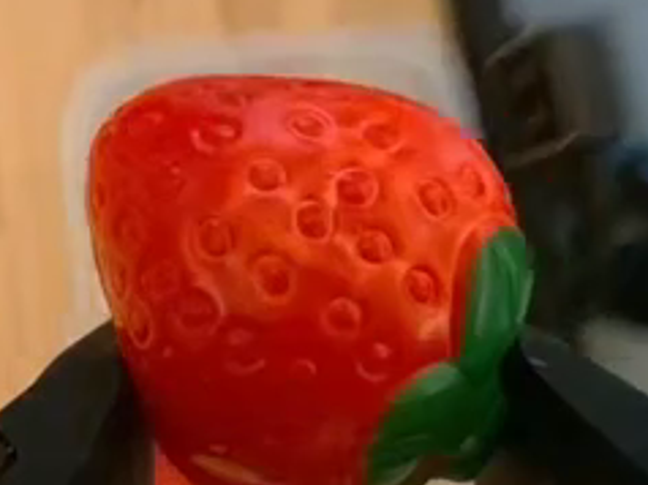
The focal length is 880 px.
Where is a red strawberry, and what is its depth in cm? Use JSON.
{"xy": [284, 273], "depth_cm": 7.8}
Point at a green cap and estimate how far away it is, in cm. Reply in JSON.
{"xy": [466, 382], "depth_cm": 8.1}
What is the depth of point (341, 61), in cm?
37.3
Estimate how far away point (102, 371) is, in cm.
8.5
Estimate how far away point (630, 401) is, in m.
0.077
